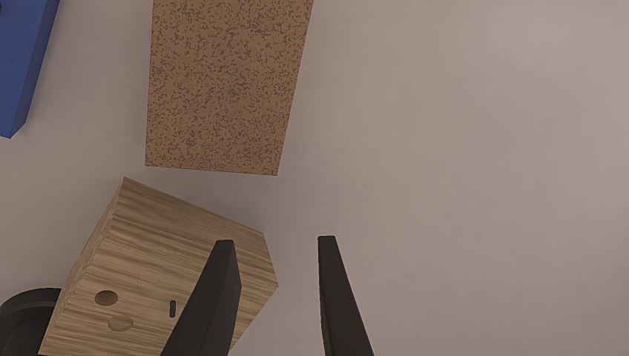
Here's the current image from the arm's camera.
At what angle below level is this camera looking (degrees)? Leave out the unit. 57
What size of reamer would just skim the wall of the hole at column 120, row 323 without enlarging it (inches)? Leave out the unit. 0.7
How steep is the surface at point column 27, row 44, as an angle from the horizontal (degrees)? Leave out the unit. 0
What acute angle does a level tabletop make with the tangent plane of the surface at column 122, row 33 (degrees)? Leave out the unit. 0
